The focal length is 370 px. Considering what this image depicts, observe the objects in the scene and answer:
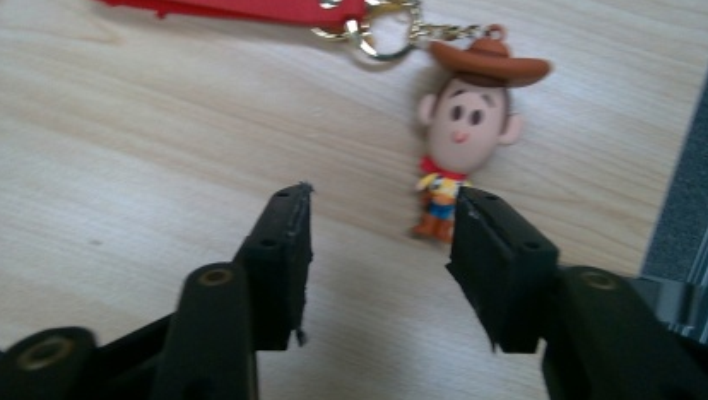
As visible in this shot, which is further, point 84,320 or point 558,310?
point 84,320

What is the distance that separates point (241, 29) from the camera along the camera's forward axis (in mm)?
146

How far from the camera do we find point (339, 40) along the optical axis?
146mm

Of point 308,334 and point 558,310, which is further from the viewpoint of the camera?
point 308,334

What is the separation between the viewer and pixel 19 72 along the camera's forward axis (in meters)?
0.147

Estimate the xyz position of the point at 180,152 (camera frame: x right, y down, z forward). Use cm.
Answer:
(-6.9, -1.9, 14.8)

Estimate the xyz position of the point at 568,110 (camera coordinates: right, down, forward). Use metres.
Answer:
(0.085, -0.036, 0.148)

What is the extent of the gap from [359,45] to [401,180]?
0.056 metres

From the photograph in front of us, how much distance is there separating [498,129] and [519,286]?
75mm

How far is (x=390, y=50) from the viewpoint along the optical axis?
146 millimetres

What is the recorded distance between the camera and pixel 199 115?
0.148 m

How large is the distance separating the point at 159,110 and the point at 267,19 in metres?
0.056

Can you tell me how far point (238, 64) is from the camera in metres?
0.147

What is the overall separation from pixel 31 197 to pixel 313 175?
4.54 inches

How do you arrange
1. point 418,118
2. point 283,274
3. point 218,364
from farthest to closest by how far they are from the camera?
1. point 418,118
2. point 283,274
3. point 218,364

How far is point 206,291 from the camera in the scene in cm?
6.6

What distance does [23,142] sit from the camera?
14.8 cm

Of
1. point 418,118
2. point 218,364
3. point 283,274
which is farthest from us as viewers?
point 418,118

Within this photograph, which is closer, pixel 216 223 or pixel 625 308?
pixel 625 308

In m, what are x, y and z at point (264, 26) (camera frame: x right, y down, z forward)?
(-0.035, -0.069, 0.146)

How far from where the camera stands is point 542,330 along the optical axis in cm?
7.5

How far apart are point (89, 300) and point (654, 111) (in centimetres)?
24.0

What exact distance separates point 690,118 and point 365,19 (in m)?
0.135
